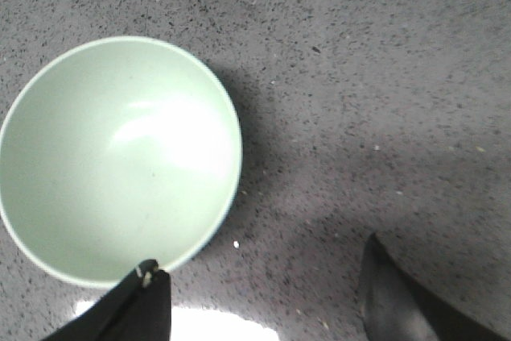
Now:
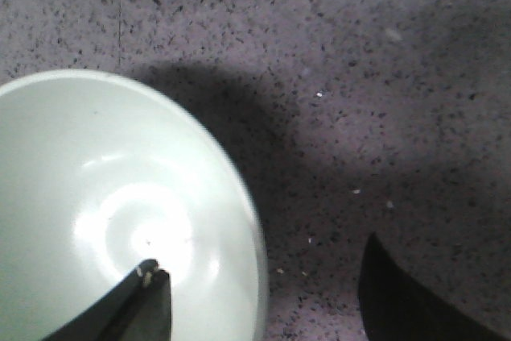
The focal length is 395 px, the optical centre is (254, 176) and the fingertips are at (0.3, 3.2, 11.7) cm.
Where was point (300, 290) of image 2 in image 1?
[257, 205]
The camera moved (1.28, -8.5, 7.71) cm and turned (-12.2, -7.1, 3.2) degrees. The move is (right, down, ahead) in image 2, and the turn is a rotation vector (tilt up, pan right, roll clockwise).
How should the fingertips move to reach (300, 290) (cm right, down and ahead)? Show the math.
In image 1: (257, 205)
Lens distortion: small
With the camera's turn undone = (257, 205) rotated by (12.2, 7.1, -3.2) degrees = (306, 119)
Shift in y = 119 − 290 = -171 px
Pixels from centre = 119 − 176 = -57 px
Depth = (focal length × move down − pixels from centre × move ahead) / shift = (395 × (-8.5) − (-57) × 7.71) / (-171) = (-3357.5 − (-439.47)) / (-171) = -2918.03 / (-171) = 17.1 cm
Right of the camera = (x − centre x) × depth / focal length = (300 − 254) × 17.1 / 395 = 2.0 cm
Down from the camera = (y − centre y) × depth / focal length = (290 − 176) × 17.1 / 395 = 4.9 cm
From the fingertips = (right, down, depth) − fingertips = (2.0, 4.9, 17.1) − (0.3, 3.2, 11.7) = (1.7, 1.7, 5.4) cm
Between the fingers? no
